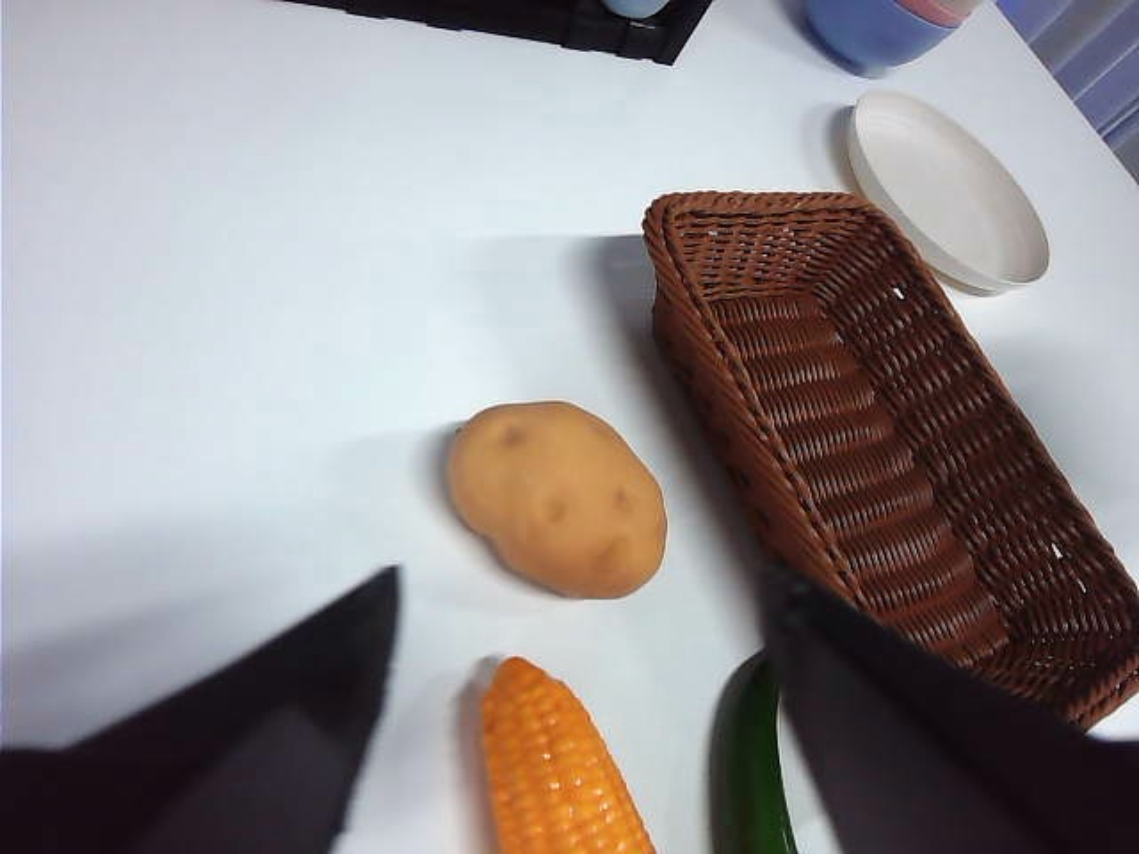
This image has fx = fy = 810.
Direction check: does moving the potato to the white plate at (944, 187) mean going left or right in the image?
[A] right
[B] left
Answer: A
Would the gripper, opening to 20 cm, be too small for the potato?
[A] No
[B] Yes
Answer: A
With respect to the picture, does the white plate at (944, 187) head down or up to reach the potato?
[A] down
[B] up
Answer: A
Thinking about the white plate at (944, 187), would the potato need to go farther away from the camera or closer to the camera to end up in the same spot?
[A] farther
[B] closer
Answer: A
